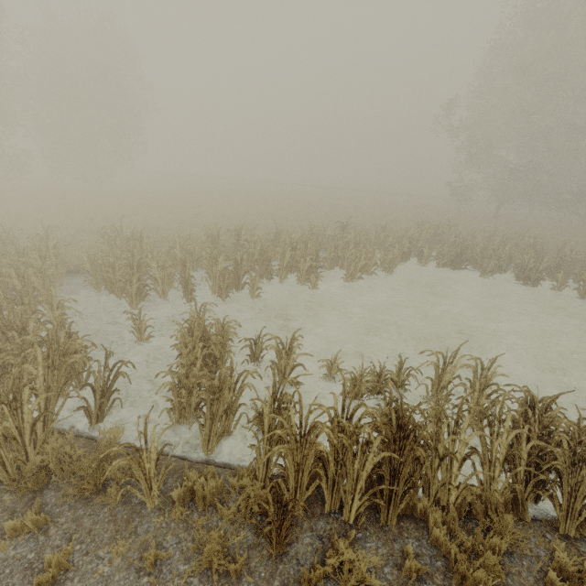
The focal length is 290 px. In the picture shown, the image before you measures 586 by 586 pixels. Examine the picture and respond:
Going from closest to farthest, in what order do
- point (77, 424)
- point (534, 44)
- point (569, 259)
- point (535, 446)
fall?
point (535, 446), point (77, 424), point (569, 259), point (534, 44)

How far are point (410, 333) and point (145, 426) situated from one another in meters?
9.02

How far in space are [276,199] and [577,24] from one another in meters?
25.2

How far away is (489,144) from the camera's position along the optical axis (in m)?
25.4

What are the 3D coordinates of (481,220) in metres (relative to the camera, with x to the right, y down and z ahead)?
(17.70, -6.85, 27.56)

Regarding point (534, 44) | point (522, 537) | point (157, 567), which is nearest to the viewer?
point (157, 567)

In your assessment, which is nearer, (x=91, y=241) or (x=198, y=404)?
(x=198, y=404)

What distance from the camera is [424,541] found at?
395cm

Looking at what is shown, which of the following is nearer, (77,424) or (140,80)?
(77,424)

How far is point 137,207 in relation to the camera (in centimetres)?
2328

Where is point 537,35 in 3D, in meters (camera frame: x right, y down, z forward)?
(18.47, -19.44, 22.09)

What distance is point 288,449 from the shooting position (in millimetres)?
3672

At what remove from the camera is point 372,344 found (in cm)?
956

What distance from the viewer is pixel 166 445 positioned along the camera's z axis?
13.1ft

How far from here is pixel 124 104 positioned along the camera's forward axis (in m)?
30.1

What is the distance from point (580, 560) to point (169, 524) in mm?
5420

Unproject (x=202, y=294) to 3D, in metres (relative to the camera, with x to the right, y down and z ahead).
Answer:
(-3.46, 0.05, 11.23)

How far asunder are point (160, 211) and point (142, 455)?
21095mm

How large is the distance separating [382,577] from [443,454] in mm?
1818

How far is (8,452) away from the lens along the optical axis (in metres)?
4.17

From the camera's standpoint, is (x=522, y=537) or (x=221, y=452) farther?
(x=221, y=452)

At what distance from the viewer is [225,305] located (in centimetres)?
1071

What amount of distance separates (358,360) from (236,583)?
20.0 ft
